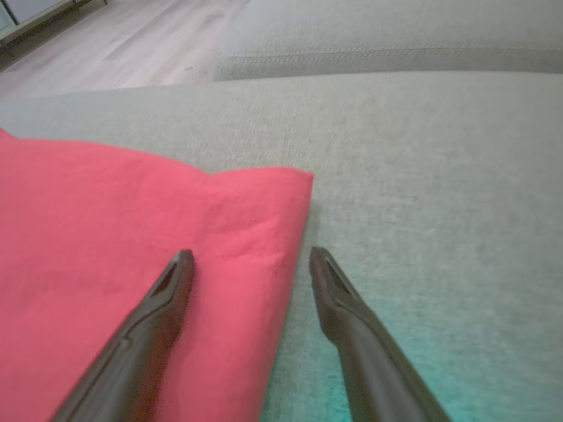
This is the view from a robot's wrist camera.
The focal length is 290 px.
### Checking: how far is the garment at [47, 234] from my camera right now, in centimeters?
The garment at [47, 234] sits about 11.4 cm away.

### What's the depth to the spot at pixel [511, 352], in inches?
Roughly 3.9 in.

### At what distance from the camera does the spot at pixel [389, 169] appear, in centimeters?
Looks like 16.1 cm.

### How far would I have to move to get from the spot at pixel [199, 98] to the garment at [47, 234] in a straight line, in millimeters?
Just about 178 mm.

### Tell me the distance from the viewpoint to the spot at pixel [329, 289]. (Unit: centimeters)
I'd estimate 9.1 cm.

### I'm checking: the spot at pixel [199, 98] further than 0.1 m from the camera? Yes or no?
yes

